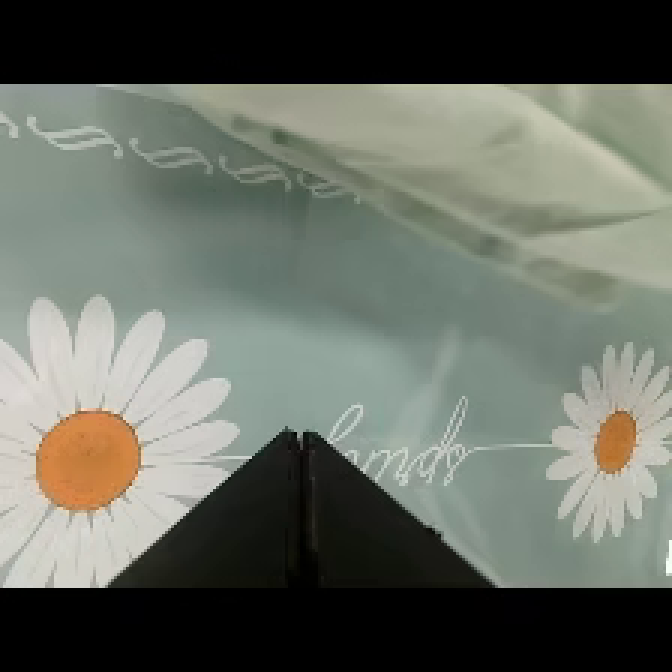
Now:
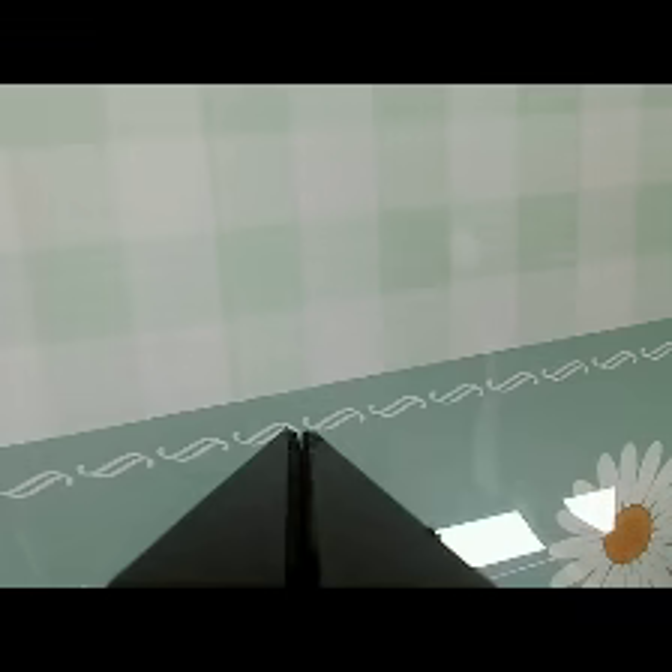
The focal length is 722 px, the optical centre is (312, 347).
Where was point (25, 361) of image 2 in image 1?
out of view
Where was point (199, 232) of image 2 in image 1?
out of view
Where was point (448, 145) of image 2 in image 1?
out of view
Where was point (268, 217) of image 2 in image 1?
out of view
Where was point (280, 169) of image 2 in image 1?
out of view
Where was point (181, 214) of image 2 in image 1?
out of view
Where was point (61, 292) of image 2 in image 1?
out of view
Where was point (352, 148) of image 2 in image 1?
out of view
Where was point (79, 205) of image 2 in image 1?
out of view
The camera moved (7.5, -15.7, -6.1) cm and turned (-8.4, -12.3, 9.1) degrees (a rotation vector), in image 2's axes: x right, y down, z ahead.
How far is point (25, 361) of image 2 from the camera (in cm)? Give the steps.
Match in image 1: out of view, so can't triangulate
Estimated depth ~ 29.1 cm
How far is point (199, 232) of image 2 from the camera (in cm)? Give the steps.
Match in image 1: out of view, so can't triangulate
Estimated depth ~ 30.7 cm
